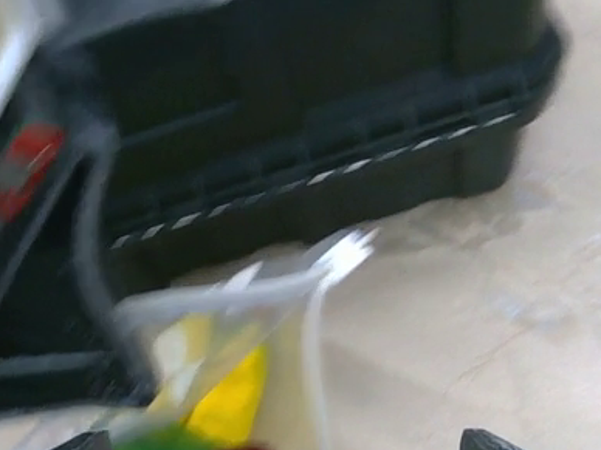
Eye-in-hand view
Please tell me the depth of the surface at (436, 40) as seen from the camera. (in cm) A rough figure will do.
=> 32 cm
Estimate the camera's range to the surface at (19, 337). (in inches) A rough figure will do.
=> 7 in
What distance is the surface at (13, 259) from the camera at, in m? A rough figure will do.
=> 0.15 m
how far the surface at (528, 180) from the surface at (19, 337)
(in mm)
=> 345 mm
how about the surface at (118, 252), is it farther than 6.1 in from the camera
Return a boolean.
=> true
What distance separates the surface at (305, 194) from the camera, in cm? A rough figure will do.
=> 35 cm
